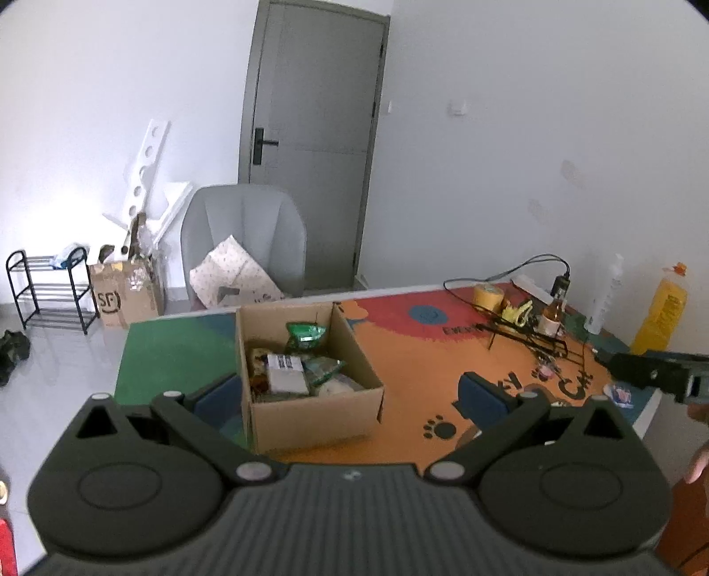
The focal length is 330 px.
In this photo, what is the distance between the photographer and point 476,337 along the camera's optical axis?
681 millimetres

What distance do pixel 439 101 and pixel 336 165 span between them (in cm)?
85.8

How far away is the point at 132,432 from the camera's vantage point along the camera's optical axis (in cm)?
6.4

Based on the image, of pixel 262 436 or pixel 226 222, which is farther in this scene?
pixel 226 222

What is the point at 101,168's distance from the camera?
1422mm

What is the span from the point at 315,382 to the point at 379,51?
2.240 meters

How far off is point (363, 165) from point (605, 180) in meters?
1.651

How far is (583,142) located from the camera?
79.4 cm

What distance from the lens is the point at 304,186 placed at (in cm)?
205.7

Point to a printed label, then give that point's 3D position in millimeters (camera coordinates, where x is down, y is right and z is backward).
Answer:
(287, 373), at (100, -82, -413)

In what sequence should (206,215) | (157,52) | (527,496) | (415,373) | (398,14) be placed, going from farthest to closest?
(398,14) > (157,52) > (206,215) > (415,373) > (527,496)

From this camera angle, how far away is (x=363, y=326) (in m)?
0.673

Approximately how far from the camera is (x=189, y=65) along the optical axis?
139.5 centimetres

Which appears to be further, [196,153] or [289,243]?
[196,153]

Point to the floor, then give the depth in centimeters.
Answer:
(93, 356), 139.5 centimeters

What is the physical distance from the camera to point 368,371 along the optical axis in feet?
1.346

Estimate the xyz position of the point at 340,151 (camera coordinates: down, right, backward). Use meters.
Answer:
(-0.959, -0.064, -2.037)

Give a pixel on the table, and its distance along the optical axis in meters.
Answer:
[421, 355], 0.605 meters

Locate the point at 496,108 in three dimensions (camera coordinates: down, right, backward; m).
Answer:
(-0.777, 0.604, -1.109)

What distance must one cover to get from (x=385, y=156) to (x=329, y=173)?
38.5 centimetres

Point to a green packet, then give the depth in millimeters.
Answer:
[306,332], 501 millimeters

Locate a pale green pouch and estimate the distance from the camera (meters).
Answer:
(327, 368), 0.443 meters
